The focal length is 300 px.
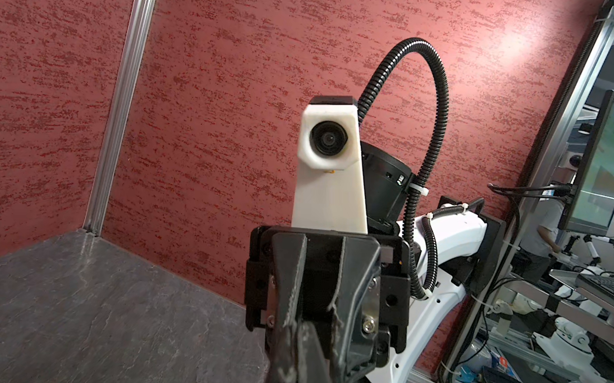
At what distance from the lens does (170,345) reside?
58.8cm

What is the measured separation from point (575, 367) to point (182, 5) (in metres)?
1.592

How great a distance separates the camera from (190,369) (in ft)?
1.840

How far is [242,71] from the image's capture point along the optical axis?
0.748 m

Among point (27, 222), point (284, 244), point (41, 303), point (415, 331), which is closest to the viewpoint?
point (284, 244)

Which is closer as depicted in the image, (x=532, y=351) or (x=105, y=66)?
(x=105, y=66)

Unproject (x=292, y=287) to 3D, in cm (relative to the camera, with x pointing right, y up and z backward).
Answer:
(-0.7, -4.0, -13.9)

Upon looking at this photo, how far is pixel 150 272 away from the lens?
752 millimetres

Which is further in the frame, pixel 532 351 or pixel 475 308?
pixel 532 351

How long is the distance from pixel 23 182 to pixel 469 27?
102.9 centimetres

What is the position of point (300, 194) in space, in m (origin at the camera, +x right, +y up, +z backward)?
(-0.005, -0.001, -0.193)

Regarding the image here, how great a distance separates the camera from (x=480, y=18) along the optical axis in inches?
25.94

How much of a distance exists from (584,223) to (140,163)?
3.380 feet

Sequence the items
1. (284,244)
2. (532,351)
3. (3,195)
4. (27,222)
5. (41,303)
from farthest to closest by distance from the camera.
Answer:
(532,351) → (27,222) → (3,195) → (41,303) → (284,244)

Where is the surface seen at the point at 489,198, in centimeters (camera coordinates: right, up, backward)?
(42.5, -1.3, -72.2)

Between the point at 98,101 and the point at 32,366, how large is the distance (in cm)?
55.1

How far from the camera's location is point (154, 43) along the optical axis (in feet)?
2.513

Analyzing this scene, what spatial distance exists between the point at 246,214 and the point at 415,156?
1.479 feet

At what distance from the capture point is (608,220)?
2.356 feet

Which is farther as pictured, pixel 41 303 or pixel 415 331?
pixel 41 303

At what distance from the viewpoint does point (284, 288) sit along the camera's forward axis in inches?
5.47

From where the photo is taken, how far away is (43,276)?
614 millimetres

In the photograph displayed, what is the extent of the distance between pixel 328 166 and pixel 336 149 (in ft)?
0.033
